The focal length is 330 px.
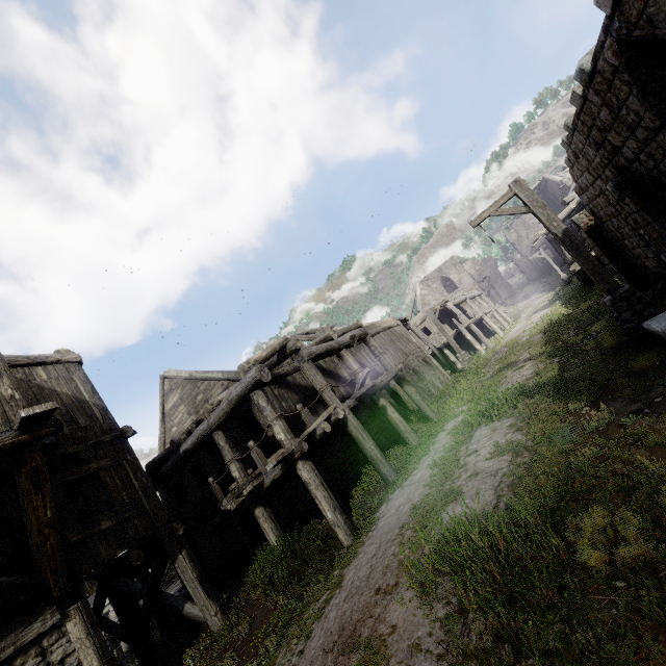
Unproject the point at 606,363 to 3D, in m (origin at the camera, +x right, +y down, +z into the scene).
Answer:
(6.38, 0.72, 7.78)

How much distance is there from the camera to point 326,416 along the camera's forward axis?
966 cm

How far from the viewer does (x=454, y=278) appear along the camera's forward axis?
4750 cm

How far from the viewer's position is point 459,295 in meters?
31.9

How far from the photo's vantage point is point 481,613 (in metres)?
3.50

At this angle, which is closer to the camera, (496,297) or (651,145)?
(651,145)

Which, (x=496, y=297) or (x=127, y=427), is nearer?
(x=127, y=427)

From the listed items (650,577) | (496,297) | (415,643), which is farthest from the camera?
(496,297)

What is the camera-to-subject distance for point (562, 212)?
21172 mm

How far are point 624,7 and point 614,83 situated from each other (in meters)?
1.66

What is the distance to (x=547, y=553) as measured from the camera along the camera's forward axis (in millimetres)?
3578

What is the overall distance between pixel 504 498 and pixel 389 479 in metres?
5.00

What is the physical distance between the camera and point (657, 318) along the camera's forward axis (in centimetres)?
623

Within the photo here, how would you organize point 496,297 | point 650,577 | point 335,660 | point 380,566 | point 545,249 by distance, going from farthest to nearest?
point 496,297 → point 545,249 → point 380,566 → point 335,660 → point 650,577

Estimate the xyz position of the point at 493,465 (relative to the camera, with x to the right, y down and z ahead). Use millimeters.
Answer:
(2967, 2448, 6145)

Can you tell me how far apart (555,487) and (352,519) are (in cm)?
602

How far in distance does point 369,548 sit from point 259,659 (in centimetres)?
259

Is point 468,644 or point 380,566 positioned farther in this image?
point 380,566

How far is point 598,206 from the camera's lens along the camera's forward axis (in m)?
11.1

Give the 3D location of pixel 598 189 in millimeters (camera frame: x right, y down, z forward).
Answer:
(8159, -4391, 10219)

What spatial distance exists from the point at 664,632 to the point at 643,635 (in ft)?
0.64

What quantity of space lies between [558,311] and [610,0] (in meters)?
16.3

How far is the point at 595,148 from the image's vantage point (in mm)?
8453
